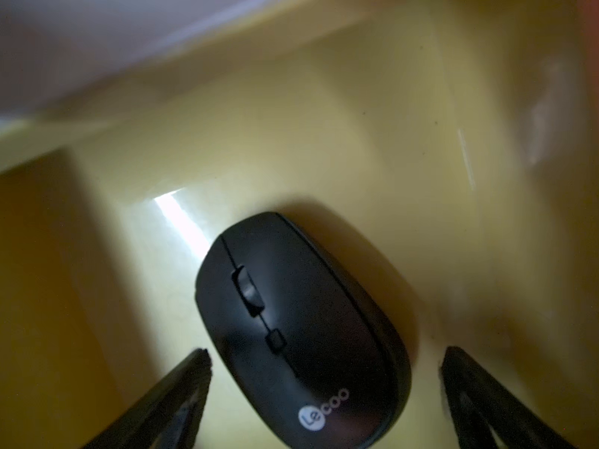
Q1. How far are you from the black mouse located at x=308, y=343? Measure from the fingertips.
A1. 0.015 m

